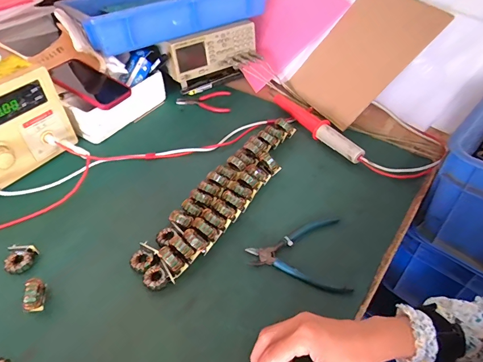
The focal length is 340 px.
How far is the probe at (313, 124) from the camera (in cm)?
70.1
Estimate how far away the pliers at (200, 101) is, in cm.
78.7
